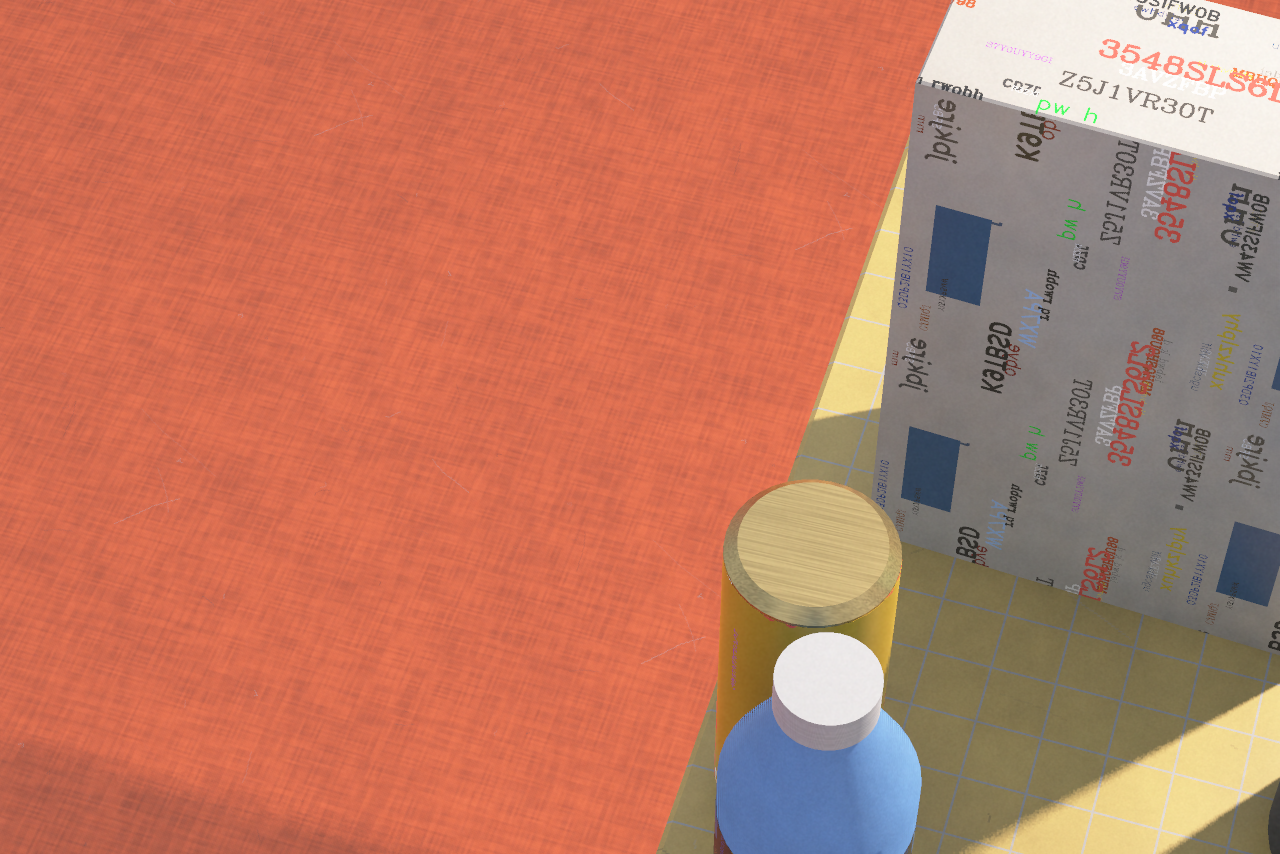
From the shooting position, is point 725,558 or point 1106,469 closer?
point 725,558

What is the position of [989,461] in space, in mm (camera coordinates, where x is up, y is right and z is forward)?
(-11, 116, 999)

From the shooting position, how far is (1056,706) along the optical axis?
1012mm

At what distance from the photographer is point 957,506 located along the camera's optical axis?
3.361 feet

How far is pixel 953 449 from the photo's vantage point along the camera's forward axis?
1001 millimetres

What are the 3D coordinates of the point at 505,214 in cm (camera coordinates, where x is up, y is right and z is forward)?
(16.1, -10.2, 227.7)

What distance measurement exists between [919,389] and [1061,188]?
0.12m

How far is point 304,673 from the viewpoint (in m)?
2.03

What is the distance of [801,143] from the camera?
2321mm

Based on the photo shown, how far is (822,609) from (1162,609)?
19.7 centimetres

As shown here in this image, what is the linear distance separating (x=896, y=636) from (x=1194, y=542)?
0.11 metres

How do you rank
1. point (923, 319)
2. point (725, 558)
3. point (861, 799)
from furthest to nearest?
1. point (923, 319)
2. point (725, 558)
3. point (861, 799)

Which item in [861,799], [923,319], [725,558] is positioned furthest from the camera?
[923,319]

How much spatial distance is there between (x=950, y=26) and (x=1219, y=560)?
219 mm

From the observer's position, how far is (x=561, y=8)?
2410 mm

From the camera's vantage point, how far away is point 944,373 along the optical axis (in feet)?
3.19

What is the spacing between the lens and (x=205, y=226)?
226.9 centimetres

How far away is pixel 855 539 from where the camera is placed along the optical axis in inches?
35.01

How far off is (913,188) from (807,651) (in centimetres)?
16.4

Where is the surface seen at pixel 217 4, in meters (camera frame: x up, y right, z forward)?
(0.339, -0.339, 2.412)

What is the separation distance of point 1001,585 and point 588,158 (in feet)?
4.29

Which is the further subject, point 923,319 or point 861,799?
point 923,319

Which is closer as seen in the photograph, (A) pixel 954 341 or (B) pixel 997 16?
(B) pixel 997 16
